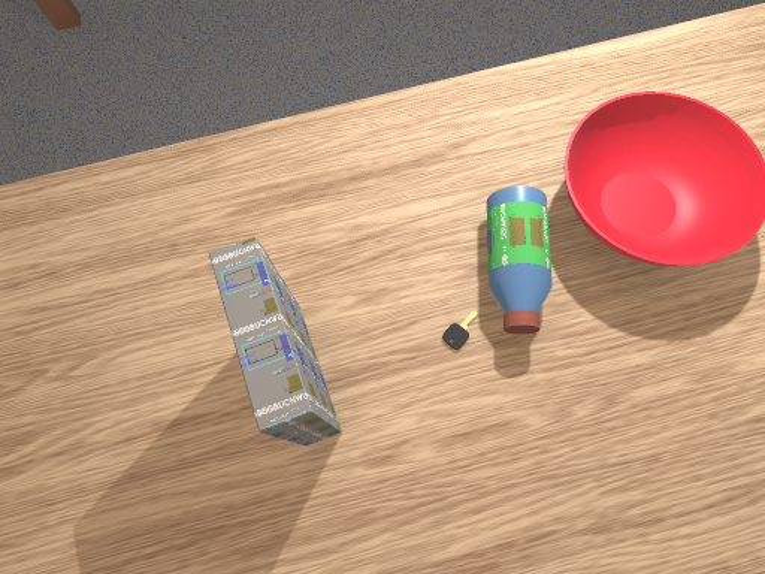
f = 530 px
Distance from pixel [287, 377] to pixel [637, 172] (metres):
0.406 m
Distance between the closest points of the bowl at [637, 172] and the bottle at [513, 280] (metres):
0.018 m
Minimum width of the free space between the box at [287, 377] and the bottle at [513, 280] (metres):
0.159 m
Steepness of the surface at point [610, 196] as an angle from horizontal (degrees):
0°
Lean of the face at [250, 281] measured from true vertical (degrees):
90°
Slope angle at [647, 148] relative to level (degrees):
42°
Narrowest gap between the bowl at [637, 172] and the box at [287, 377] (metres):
0.251 m
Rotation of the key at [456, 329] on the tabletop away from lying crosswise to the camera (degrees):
49°
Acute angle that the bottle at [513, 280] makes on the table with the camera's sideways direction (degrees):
87°
